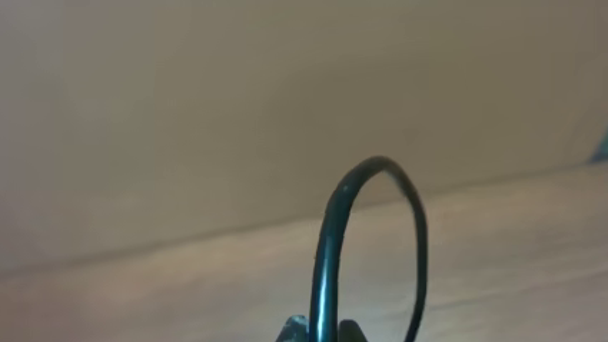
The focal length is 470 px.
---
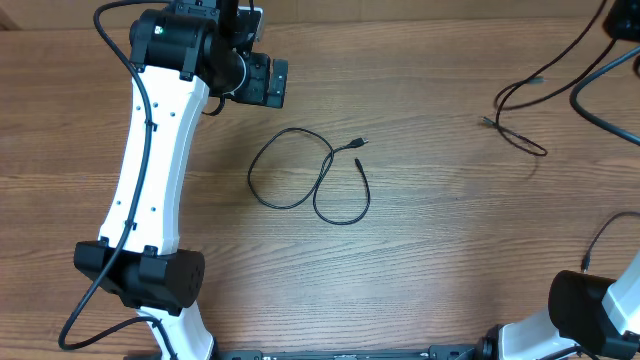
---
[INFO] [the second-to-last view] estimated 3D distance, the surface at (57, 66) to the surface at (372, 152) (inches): 14.6
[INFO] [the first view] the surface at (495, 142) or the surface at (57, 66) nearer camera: surface at (57, 66)
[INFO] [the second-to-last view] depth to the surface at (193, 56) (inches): 18.6
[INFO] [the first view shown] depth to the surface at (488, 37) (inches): 19.4
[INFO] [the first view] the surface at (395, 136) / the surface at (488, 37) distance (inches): 6.5
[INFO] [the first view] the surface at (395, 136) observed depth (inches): 23.4
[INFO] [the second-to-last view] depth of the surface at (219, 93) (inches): 20.2
